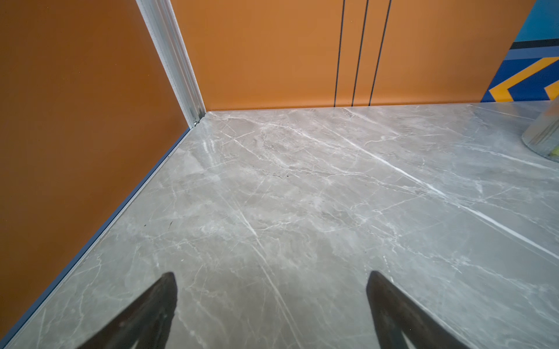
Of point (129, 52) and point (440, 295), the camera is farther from point (129, 52).
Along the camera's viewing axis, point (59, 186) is 10 in out.
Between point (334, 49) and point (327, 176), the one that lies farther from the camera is point (334, 49).
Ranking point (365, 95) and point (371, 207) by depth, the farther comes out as point (365, 95).
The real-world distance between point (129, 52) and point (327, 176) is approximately 15 in.
